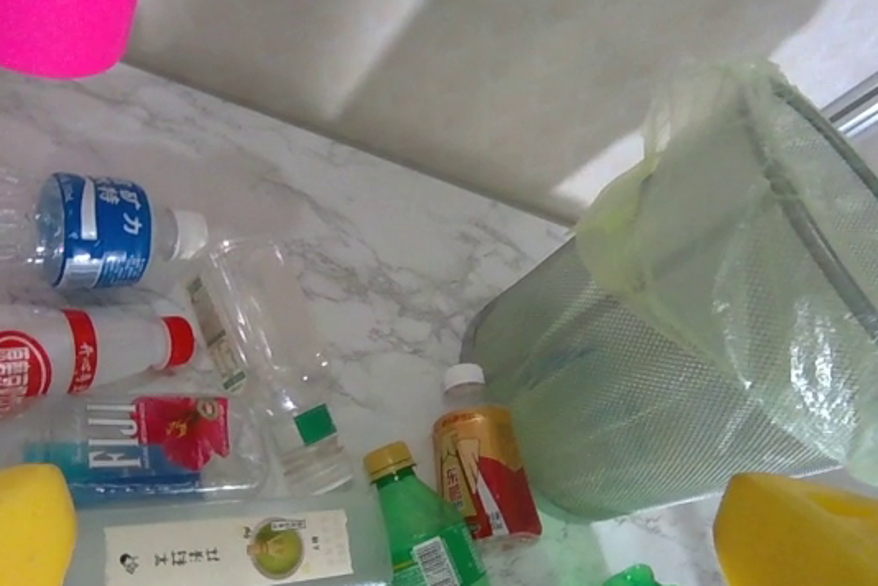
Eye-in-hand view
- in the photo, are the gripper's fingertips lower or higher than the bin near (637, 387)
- The gripper's fingertips are lower in the photo.
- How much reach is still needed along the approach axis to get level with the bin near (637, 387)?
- Still 256 millimeters.
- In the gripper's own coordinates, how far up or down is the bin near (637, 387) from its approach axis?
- Move the gripper 171 millimeters down.
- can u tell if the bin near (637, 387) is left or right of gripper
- Right, no doubt.
